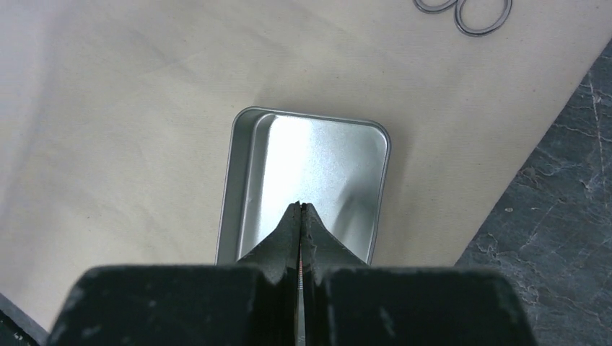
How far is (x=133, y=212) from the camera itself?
23.2cm

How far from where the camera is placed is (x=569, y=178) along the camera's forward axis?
0.16 metres

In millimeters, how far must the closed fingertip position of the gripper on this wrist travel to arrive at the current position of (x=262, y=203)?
60

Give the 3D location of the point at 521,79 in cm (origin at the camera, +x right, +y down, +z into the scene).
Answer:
(11.3, -4.9, 16.1)

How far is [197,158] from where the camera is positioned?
0.21 metres

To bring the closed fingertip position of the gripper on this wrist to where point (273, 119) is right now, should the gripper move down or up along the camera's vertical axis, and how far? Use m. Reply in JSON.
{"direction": "up", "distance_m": 0.051}

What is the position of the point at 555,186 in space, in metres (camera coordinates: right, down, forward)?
(0.133, 0.006, 0.164)

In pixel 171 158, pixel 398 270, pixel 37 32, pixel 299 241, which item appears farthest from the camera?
pixel 37 32

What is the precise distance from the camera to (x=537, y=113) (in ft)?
0.53

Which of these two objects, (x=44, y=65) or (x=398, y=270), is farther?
(x=44, y=65)

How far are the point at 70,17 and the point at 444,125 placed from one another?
0.27 metres

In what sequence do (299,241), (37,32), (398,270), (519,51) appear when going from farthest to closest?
1. (37,32)
2. (519,51)
3. (299,241)
4. (398,270)

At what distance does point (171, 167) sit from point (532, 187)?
0.734 feet

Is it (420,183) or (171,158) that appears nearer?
(420,183)

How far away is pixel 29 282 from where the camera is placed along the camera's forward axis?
0.877ft

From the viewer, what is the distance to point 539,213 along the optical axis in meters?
0.17

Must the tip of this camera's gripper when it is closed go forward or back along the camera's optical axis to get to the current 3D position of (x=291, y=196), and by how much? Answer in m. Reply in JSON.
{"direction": "forward", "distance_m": 0.049}

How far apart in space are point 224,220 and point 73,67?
0.555ft

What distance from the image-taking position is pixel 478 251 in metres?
0.18

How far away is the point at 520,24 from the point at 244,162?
0.17m

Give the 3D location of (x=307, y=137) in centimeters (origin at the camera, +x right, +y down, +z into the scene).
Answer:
(0.2, -2.3, 19.1)

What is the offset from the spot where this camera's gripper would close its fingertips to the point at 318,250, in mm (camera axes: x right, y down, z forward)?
(6, 5, -62)

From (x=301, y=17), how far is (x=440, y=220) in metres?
0.14

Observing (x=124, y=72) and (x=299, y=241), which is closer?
(x=299, y=241)

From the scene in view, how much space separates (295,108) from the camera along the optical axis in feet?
0.63

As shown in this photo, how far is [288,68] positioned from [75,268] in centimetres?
23.5

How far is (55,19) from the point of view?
0.23 meters
